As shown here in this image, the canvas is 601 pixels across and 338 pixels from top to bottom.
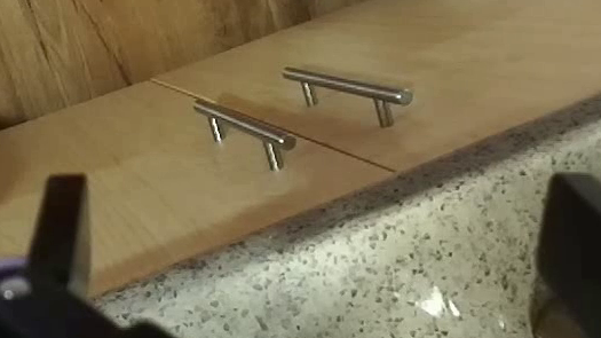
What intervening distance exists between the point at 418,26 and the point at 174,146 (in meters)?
0.350

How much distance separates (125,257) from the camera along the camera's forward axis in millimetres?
510

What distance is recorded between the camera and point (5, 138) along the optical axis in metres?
0.997

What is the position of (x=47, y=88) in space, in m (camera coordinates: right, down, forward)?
(-0.357, -0.113, 1.146)

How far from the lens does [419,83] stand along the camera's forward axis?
728mm

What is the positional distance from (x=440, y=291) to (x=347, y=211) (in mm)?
63

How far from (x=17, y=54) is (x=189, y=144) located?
510 millimetres

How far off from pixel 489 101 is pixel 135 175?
27.6cm

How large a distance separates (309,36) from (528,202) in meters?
0.698

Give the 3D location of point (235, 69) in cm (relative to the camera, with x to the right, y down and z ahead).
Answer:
(-8.0, -12.1, 101.7)

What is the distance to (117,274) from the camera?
48.9 centimetres

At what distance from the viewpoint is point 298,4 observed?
50.29 inches

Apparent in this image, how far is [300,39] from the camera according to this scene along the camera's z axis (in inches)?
42.87

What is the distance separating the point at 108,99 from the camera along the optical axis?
1075mm

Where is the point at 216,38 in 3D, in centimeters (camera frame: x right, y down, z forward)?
(-12.4, -19.4, 123.3)

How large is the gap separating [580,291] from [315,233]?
0.805 ft

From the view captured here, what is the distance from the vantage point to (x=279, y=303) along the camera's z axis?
39.4 cm

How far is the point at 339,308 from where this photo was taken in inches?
16.04
